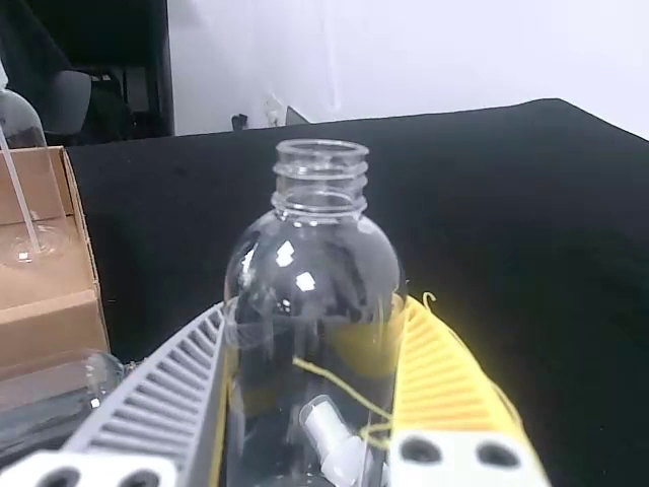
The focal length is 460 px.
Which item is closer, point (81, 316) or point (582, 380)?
point (81, 316)

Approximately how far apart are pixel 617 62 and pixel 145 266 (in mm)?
691

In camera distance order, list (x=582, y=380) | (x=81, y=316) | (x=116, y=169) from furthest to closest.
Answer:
(x=116, y=169), (x=582, y=380), (x=81, y=316)

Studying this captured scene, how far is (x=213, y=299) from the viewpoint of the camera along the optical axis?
0.945 ft

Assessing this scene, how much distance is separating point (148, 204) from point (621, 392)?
1.124ft

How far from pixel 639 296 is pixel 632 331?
46 millimetres

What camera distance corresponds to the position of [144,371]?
9.5 centimetres

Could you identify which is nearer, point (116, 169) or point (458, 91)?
point (116, 169)

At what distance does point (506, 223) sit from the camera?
403 millimetres

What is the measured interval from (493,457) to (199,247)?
27.7 centimetres

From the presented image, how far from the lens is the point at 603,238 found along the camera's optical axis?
15.67 inches

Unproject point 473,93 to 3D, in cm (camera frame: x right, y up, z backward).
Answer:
(30.4, 27.0, -87.4)

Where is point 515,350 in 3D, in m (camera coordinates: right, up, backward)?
(0.123, -0.068, -0.280)

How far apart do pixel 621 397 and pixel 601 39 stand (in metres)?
0.595

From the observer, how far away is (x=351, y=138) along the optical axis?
20.44 inches

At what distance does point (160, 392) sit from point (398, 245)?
0.284m

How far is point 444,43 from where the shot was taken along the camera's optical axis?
0.901m

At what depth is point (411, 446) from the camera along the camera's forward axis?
0.079 m

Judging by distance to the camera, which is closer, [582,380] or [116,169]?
[582,380]

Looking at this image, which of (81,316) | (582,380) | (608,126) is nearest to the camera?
(81,316)

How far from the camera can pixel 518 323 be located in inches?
11.83

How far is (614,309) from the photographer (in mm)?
321

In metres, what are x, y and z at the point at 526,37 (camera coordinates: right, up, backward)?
(0.349, 0.325, -0.753)
